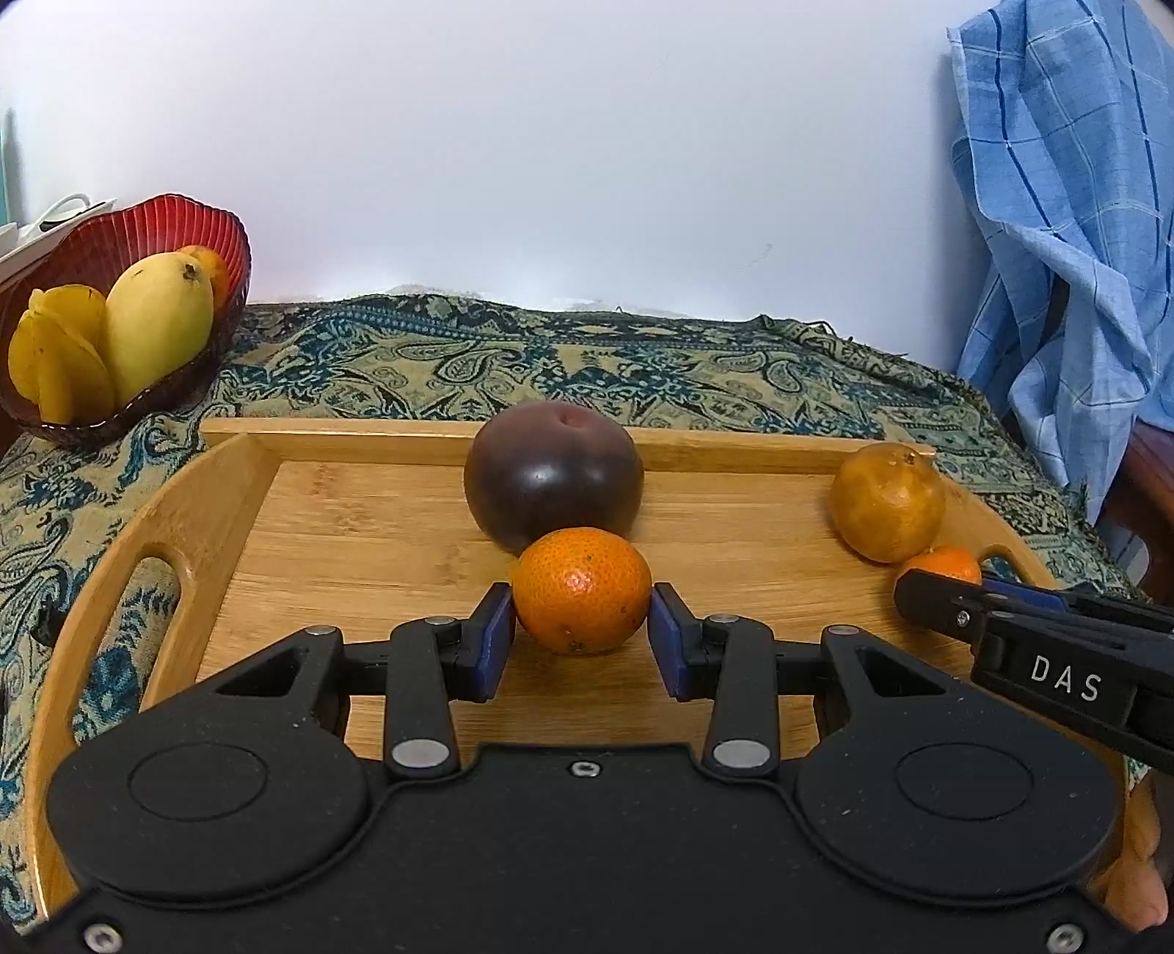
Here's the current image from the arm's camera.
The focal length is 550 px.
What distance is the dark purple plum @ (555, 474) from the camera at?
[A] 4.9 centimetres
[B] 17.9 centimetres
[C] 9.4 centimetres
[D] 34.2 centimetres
B
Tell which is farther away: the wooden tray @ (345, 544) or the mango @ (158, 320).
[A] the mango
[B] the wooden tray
A
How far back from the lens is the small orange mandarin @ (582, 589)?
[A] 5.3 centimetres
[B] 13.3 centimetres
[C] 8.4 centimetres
B
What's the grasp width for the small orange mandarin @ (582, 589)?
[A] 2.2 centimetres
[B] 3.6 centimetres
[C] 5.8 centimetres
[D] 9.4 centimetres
B
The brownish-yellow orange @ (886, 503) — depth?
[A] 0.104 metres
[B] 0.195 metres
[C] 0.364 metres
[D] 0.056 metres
B
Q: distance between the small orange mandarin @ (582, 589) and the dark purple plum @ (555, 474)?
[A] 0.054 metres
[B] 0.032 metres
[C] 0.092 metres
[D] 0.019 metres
A
